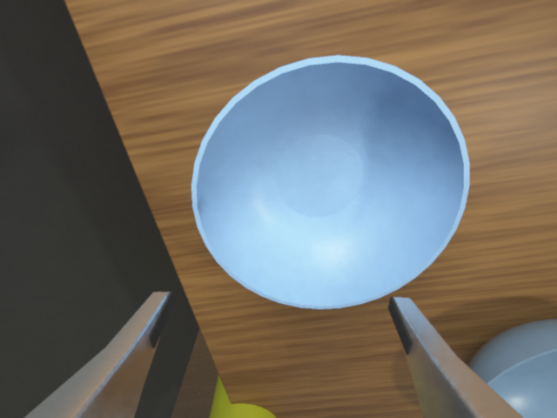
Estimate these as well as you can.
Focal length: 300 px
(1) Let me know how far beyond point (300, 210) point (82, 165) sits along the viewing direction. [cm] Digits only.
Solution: 19.5
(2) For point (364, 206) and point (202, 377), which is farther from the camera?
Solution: point (202, 377)
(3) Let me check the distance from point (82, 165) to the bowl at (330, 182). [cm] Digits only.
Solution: 38.7
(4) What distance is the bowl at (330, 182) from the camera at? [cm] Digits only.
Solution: 23.0
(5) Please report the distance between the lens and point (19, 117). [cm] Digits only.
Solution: 34.9
